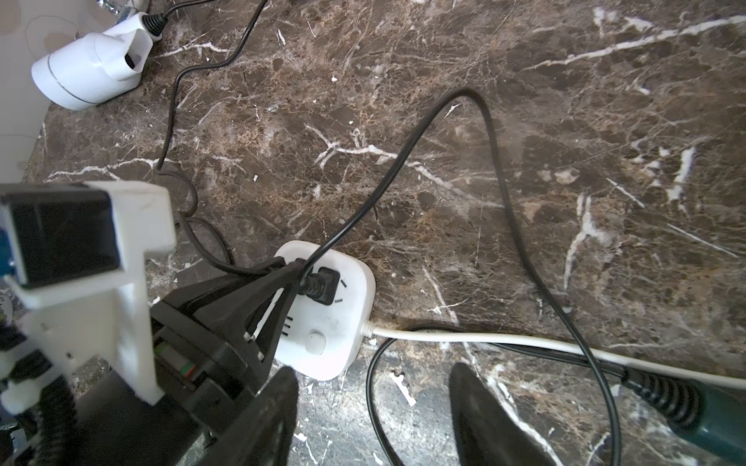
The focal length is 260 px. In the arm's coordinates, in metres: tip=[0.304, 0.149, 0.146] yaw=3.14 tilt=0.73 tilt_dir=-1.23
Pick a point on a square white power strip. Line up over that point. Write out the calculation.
Square white power strip: pixel (319, 343)
Spot straight below the gripper: (418, 331)
Offset right in the image ≈ -0.079 m
Offset up in the image ≈ -0.009 m
Image right, in the arm's axes = (cos(yaw), sin(yaw)) = (cos(3.14), sin(3.14)) = (-1.000, 0.002)
Image up, in the arm's axes = (-sin(yaw), cos(yaw)) = (-0.002, -1.000)
Move = offset right × image right + offset up × image up = -0.079 × (-1.000, 0.002) + (-0.009) × (-0.002, -1.000) = (0.079, 0.009) m
Goal = tip + move = (0.304, 0.149) + (0.079, 0.009) = (0.383, 0.158) m
Distance to move = √(0.079² + 0.009²) = 0.080 m
Already lined up (within 0.02 m)? 0.080 ≥ 0.02, so no
